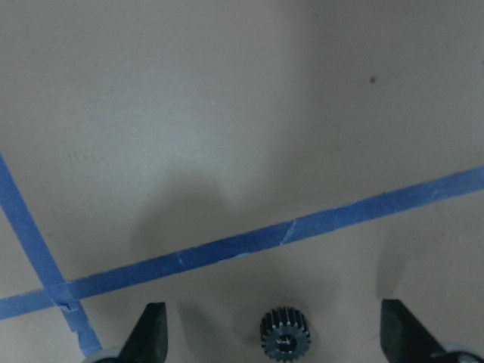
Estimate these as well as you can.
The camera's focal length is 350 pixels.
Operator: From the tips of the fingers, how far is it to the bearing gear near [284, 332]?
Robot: 1.2 cm
